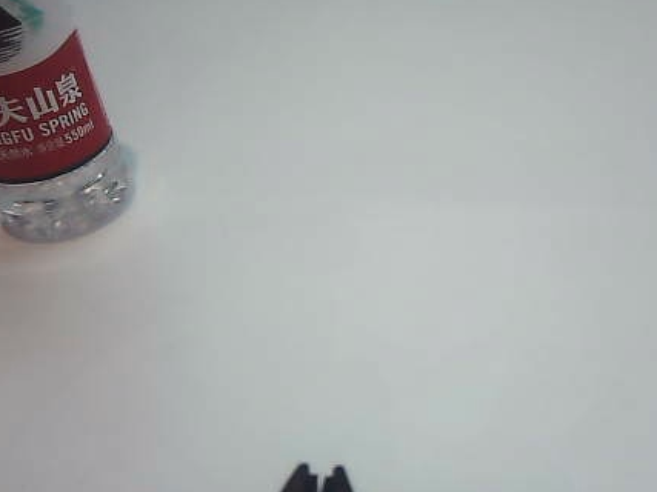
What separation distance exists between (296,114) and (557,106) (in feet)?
0.499

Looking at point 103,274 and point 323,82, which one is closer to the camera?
point 103,274

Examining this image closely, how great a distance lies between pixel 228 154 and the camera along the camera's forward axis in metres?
0.387

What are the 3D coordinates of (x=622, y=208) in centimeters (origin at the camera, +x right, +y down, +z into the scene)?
(13.6, -1.7, 31.4)

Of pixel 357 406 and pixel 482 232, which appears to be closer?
pixel 357 406

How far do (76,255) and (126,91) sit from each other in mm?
165

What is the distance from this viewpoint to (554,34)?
1.515ft

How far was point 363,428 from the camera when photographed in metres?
0.241

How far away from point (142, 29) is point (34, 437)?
364mm

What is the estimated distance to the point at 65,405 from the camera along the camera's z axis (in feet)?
0.874

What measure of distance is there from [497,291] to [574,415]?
64 mm

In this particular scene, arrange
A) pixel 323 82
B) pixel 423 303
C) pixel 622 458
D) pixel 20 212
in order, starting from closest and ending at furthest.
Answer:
pixel 622 458 < pixel 423 303 < pixel 20 212 < pixel 323 82

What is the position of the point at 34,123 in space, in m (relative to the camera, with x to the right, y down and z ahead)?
(-0.122, -0.051, 0.303)

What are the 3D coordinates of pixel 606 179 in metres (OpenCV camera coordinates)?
(0.136, -0.033, 0.332)

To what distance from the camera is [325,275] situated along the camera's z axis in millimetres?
303

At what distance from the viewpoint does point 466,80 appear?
0.424 m

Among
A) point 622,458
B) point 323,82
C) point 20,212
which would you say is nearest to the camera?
point 622,458

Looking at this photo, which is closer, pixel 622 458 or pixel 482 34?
pixel 622 458

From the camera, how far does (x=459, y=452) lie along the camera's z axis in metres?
0.229

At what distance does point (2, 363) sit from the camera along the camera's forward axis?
286 mm

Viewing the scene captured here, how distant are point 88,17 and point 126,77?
12.8 centimetres

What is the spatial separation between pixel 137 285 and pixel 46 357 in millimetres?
46

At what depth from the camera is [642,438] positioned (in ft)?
0.734
